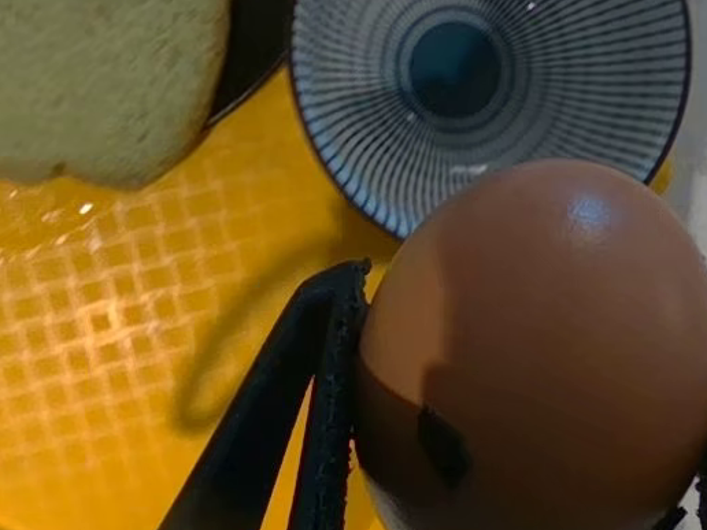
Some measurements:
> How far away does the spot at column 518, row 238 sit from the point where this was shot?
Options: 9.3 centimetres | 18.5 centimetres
9.3 centimetres
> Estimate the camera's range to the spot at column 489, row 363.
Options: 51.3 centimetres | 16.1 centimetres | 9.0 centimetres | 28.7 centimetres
9.0 centimetres
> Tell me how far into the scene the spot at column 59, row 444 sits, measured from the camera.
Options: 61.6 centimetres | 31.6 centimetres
31.6 centimetres
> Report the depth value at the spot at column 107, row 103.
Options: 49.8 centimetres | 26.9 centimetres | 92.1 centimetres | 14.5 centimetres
26.9 centimetres
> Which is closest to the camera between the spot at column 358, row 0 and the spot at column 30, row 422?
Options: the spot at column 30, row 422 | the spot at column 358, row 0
the spot at column 358, row 0
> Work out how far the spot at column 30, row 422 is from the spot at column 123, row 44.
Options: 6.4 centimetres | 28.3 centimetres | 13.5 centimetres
13.5 centimetres
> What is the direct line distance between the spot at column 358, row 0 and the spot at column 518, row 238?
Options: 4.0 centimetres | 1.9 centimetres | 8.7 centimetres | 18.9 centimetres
18.9 centimetres
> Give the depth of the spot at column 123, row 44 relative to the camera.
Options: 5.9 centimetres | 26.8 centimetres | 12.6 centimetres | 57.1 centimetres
26.8 centimetres
